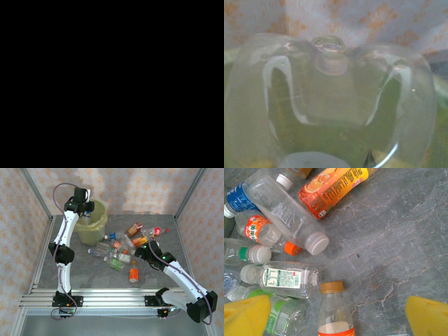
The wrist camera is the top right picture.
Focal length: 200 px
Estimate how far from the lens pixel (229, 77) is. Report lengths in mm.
141 millimeters
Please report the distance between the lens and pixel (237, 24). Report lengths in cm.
26.6 centimeters
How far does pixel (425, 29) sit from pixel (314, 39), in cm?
20.2 centimeters
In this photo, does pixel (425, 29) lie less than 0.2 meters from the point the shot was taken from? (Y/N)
N
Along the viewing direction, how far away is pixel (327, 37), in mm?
333 millimeters
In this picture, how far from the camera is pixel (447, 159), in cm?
14.6 centimeters
